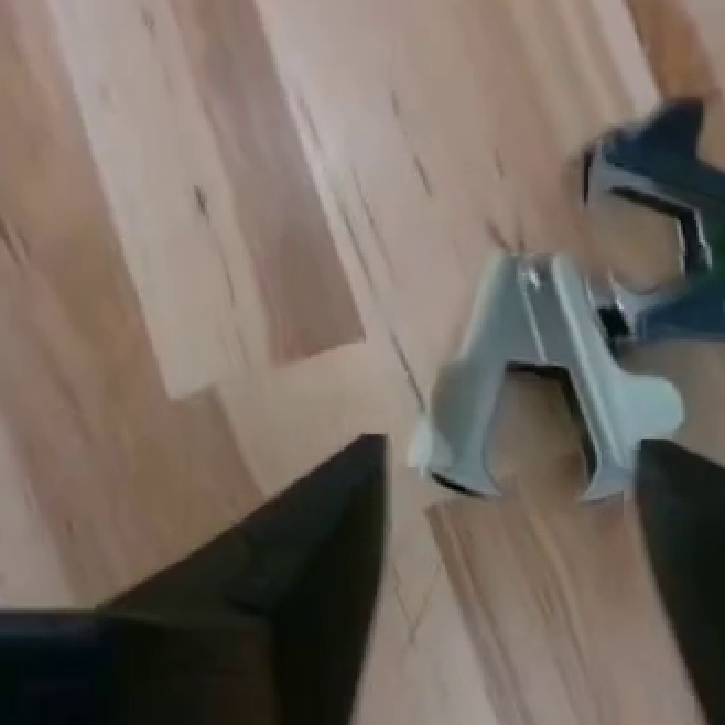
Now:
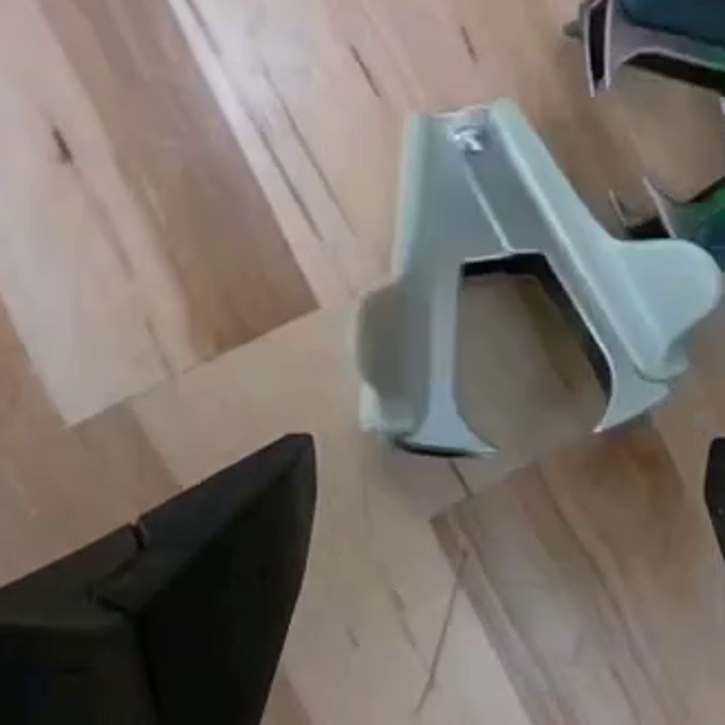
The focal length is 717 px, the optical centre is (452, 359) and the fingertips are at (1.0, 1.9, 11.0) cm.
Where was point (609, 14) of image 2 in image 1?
[597, 157]
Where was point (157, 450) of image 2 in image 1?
[231, 424]
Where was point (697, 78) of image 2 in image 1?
[659, 207]
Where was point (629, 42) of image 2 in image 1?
[609, 178]
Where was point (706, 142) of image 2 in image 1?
[662, 251]
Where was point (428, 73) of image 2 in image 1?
[467, 182]
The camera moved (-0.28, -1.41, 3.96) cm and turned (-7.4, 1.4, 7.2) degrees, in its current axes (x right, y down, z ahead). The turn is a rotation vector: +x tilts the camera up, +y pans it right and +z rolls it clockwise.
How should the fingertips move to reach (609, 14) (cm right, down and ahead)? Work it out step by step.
Match in image 1: (597, 157)
Lens distortion: small
Without the rotation = (597, 157) rotated by (7.4, -1.4, -7.2) degrees = (552, 37)
Parallax in x = 552 - 609 = -57 px
Pixels from centre = 552 - 452 = 100 px
Depth = (focal length * move right - pixels from centre * move ahead) / parallax = (717 * (-0.28) - 100 * 3.96) / (-57) = (-200.76 - 396) / (-57) = -596.76 / (-57) = 10.5 cm
Right of the camera = (x - centre x) * depth / focal length = (609 - 452) * 10.5 / 717 = 2.3 cm
Down from the camera = (y - centre y) * depth / focal length = (14 - 359) * 10.5 / 717 = -5.1 cm
Offset = (right, down, depth) - fingertips = (2.3, -5.1, 10.5) - (1.0, 1.9, 11.0) = (1.3, -7.0, -0.5) cm
Between the fingers? no
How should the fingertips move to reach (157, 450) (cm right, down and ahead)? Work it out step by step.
Match in image 1: (231, 424)
Lens distortion: small
Without the rotation = (231, 424) rotated by (7.4, -1.4, -7.2) degrees = (217, 360)
Parallax in y = 360 - 450 = -90 px
Pixels from centre = 360 - 359 = 1 px
Depth = (focal length * move down - pixels from centre * move ahead) / parallax = (717 * (-1.41) - 1 * 3.96) / (-90) = (-1010.97 - 3.96) / (-90) = -1014.93 / (-90) = 11.3 cm
Right of the camera = (x - centre x) * depth / focal length = (157 - 452) * 11.3 / 717 = -4.6 cm
Down from the camera = (y - centre y) * depth / focal length = (450 - 359) * 11.3 / 717 = 1.4 cm
Offset = (right, down, depth) - fingertips = (-4.6, 1.4, 11.3) - (1.0, 1.9, 11.0) = (-5.6, -0.5, 0.3) cm
Between the fingers? no
